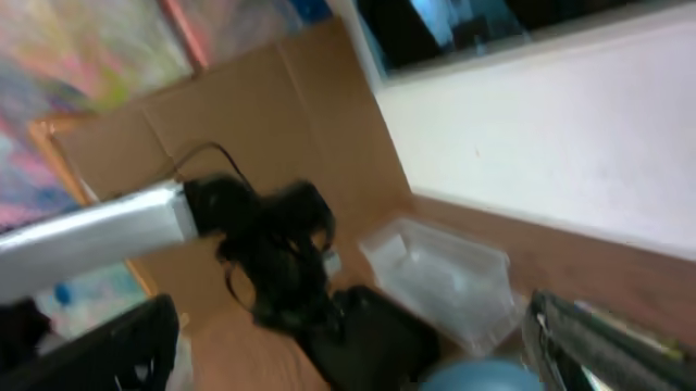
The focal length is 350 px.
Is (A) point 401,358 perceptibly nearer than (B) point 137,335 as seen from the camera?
No

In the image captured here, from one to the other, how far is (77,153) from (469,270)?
88.4 centimetres

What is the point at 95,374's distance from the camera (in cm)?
6.8

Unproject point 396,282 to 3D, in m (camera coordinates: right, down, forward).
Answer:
(0.111, 0.192, 0.761)

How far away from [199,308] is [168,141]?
17.99 inches

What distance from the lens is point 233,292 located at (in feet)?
3.267

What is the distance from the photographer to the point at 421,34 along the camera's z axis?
86.0 cm

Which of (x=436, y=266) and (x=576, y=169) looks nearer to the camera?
(x=576, y=169)

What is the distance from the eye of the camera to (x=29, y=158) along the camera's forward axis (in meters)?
0.767

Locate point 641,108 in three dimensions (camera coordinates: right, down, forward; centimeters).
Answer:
(43.0, -12.5, 50.7)

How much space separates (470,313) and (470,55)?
1.742 ft

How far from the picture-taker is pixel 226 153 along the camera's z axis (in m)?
0.930

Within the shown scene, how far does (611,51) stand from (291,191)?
1.646 ft

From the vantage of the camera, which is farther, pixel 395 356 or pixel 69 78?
pixel 69 78

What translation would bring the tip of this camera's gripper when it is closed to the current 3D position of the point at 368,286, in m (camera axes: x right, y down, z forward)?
(0.054, 0.179, 0.721)

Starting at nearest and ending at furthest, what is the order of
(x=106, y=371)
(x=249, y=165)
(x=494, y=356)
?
(x=106, y=371) → (x=494, y=356) → (x=249, y=165)

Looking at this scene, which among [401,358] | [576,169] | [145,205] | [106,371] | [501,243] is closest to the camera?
[106,371]

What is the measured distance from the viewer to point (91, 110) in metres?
0.795

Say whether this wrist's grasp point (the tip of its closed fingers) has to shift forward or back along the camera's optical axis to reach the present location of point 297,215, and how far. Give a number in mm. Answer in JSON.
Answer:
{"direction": "forward", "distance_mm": 328}

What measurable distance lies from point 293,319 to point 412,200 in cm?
76.4

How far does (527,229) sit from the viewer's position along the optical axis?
2.512 ft

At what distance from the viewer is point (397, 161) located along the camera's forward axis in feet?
3.839

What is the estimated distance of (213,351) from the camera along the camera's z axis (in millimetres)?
840

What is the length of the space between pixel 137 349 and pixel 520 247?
76.9cm

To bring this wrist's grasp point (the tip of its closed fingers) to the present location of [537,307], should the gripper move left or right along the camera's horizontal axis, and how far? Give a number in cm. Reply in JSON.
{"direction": "right", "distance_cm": 4.8}

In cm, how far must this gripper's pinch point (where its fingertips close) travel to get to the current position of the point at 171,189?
32.2

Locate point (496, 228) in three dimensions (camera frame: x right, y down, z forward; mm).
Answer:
(351, 81, 815)
